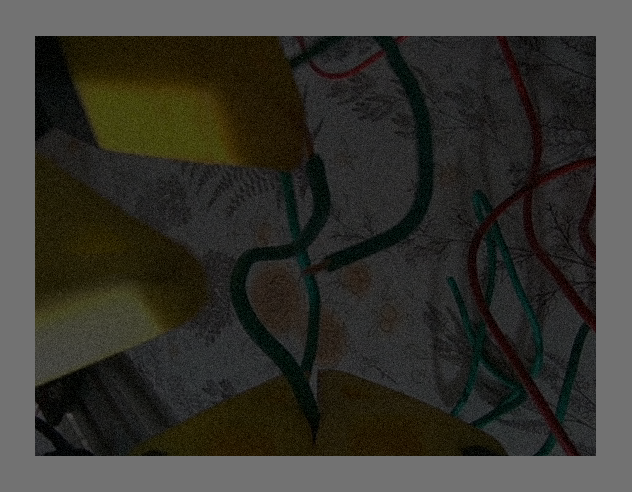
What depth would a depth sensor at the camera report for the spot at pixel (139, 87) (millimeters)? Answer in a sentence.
The spot at pixel (139, 87) sits about 93 mm away.

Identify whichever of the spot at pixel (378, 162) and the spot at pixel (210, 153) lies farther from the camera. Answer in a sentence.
That's the spot at pixel (378, 162).

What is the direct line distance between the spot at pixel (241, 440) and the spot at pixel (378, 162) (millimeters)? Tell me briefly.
Somewhere around 194 mm.

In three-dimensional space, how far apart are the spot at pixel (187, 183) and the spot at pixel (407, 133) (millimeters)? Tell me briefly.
Just about 178 mm.

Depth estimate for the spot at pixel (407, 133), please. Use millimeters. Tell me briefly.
Depth: 238 mm.

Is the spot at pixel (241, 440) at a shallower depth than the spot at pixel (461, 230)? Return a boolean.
true

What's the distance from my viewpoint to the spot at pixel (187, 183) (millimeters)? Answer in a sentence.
It's 346 mm away.

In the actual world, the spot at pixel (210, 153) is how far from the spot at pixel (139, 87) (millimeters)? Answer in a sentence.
I get 19 mm.

